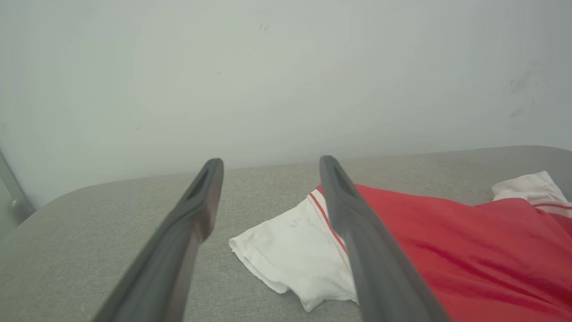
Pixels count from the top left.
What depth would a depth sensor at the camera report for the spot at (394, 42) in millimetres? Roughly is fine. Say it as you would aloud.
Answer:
five hundred sixty-two millimetres
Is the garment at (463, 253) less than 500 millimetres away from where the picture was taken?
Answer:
yes
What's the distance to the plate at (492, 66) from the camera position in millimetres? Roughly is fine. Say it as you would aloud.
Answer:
not in the image
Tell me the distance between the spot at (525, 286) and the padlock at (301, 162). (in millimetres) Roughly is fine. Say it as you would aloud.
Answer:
padlock not visible
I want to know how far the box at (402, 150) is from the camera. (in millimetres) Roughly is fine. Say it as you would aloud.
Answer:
can't see any box
